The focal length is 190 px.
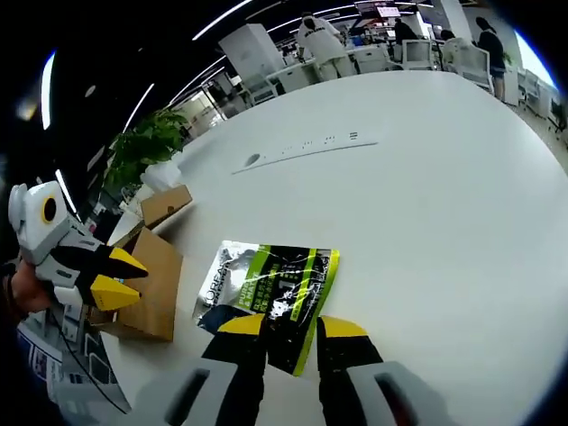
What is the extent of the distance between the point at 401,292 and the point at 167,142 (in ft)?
2.401

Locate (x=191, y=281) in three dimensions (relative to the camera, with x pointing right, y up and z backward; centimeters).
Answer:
(-13.8, -9.8, -24.5)

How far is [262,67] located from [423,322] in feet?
19.206

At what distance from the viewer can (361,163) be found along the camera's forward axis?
238 millimetres

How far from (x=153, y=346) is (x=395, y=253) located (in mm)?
360

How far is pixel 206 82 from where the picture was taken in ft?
15.243

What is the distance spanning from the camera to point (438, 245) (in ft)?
0.414

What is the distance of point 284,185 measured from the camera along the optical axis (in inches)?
11.08

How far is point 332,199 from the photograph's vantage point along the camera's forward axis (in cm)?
22.0

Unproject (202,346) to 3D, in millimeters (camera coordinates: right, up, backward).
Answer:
(-98, -152, -166)

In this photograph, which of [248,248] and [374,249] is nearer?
[374,249]

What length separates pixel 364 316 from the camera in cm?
12.4

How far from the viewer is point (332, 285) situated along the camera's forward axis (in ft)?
0.504

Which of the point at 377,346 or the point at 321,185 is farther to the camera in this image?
the point at 321,185

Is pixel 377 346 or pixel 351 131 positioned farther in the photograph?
pixel 351 131

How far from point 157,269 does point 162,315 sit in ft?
0.223

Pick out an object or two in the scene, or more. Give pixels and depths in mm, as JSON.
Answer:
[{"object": "white round table", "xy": [444, 203], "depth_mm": 145}, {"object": "box", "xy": [154, 285], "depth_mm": 209}, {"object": "pouch", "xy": [269, 286], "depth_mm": 177}, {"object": "plant", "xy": [149, 142], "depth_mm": 502}]

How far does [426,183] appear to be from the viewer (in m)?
0.170
